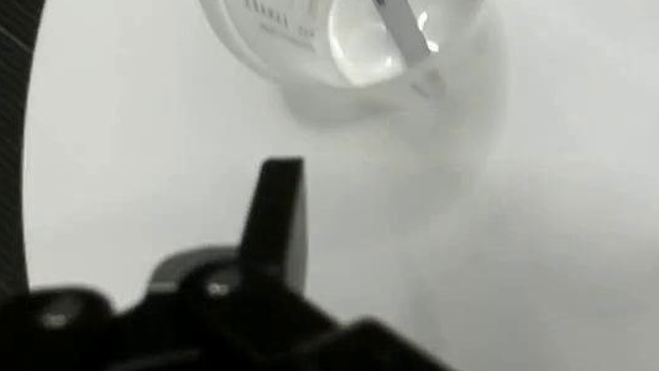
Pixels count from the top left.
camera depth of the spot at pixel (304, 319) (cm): 11.0
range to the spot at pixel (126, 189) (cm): 39.1
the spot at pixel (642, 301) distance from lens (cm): 33.9
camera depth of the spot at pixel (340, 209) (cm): 36.8
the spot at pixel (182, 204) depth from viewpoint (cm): 38.4
